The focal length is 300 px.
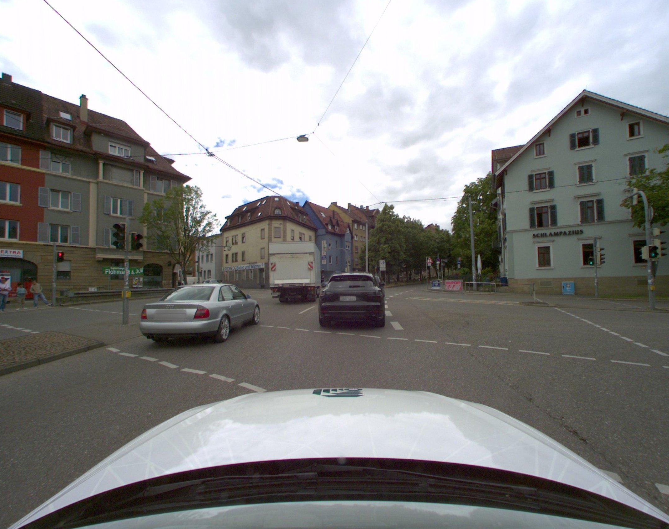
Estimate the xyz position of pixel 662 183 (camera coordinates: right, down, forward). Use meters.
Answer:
(23.62, -5.73, 22.14)

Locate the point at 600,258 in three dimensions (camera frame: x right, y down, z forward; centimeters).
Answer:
(1879, -38, 2162)

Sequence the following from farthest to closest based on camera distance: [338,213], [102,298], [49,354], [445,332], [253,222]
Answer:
1. [338,213]
2. [253,222]
3. [102,298]
4. [445,332]
5. [49,354]

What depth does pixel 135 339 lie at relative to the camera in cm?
736

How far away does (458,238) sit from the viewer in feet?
170

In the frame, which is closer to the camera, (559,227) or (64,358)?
(64,358)

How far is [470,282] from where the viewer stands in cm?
2730

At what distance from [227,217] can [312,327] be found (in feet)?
176

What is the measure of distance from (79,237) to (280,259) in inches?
997

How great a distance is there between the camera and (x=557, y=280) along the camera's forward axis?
2604 centimetres

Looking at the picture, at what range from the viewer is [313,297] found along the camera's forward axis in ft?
60.2

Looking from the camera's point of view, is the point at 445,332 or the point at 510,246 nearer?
the point at 445,332

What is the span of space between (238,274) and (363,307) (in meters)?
52.8

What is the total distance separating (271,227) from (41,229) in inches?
1068

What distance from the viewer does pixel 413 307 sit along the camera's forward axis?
13960mm

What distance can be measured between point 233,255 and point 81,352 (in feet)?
172

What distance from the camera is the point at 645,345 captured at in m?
6.51

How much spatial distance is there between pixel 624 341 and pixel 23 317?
19.9 metres

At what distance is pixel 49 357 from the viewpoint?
548 cm

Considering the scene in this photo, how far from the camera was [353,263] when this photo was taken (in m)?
67.6

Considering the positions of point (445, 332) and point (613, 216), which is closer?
point (445, 332)

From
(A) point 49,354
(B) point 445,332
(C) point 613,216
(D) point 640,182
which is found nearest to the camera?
(A) point 49,354

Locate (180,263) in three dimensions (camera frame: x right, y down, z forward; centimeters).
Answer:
(-1546, -5, 3041)
